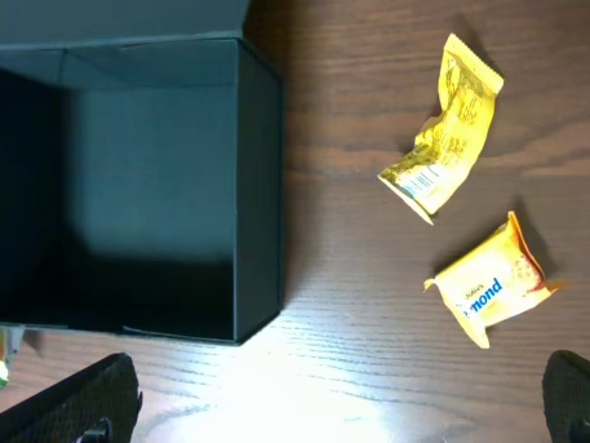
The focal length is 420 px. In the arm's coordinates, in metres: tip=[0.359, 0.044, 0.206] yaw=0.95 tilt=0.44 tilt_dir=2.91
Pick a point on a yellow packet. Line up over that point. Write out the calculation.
Yellow packet: at (429, 175)
Where the gripper would land: (387, 271)
Gap right in the picture ≈ 0.028 m
Gap up in the picture ≈ 0.066 m
Picture right, in the arm's axes = (cos(yaw), sin(yaw)) = (cos(0.95), sin(0.95)) = (0.582, 0.813)
Picture up, in the arm's axes = (-sin(yaw), cos(yaw)) = (-0.813, 0.582)
Move = gap right * picture right + gap up * picture up = 0.028 * (0.582, 0.813) + 0.066 * (-0.813, 0.582) = (-0.037, 0.061) m
Goal = tip + move = (0.359, 0.044) + (-0.037, 0.061) = (0.322, 0.105) m
Length of the move = sqrt((-0.037)^2 + 0.061^2) = 0.071 m
Lined up to begin with (within 0.02 m)? 0.071 >= 0.02, so no
